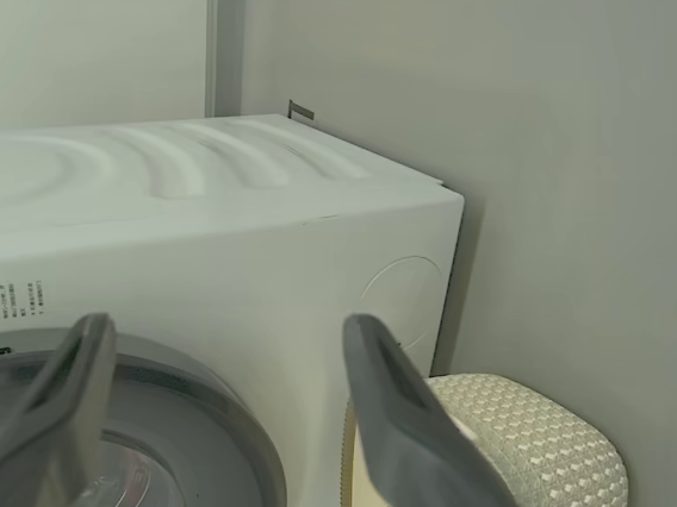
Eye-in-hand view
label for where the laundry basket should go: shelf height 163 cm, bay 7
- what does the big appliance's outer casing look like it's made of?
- probably painted metal
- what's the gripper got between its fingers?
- nothing, it's empty
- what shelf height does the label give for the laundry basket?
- the label gives a shelf height of 163 cm.
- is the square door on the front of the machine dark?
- it's dark, but round, not square
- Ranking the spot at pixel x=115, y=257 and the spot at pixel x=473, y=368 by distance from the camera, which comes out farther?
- the spot at pixel x=473, y=368
